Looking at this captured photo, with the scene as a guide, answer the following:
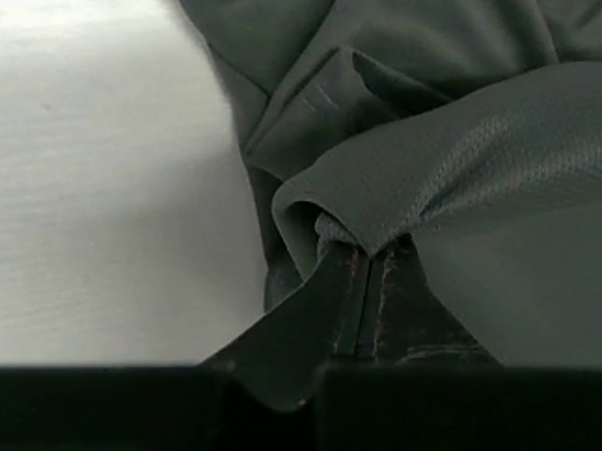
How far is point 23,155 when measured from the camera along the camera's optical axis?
23.5cm

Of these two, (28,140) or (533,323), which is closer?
(28,140)

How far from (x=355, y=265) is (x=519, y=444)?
87mm

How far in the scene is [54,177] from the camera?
0.24 m

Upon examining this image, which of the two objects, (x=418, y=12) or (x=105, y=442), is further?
(x=418, y=12)

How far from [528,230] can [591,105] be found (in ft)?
0.33

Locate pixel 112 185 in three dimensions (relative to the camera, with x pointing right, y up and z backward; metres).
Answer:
(-0.059, 0.013, -0.243)

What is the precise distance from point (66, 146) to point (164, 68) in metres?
0.04

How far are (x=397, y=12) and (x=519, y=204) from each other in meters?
0.11

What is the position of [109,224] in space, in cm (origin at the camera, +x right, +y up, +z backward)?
(-6.1, 0.1, -24.7)

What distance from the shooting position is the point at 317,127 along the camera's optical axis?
0.23m

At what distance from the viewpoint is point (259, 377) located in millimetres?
77

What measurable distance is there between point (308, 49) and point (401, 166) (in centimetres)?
10.0

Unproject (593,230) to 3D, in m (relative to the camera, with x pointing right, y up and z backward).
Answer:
(0.105, -0.002, -0.254)

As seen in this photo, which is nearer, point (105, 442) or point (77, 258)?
point (105, 442)

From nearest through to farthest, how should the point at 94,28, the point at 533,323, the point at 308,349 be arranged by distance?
the point at 308,349
the point at 94,28
the point at 533,323

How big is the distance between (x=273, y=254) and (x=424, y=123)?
0.367ft

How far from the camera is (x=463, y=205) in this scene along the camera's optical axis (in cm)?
14.1

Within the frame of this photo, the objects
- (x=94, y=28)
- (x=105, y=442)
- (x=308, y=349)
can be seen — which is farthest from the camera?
(x=94, y=28)

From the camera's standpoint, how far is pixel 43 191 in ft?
0.79

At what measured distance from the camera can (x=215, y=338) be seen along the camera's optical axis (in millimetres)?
266

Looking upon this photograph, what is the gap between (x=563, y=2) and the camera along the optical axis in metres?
0.25

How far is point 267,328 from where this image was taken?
0.312ft
